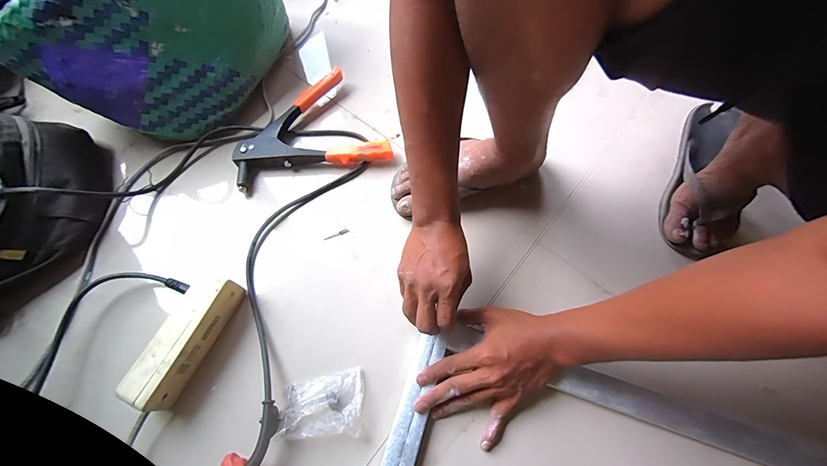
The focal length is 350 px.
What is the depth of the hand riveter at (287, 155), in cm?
57.6
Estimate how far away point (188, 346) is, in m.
0.40
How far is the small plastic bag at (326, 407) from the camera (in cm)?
40.9
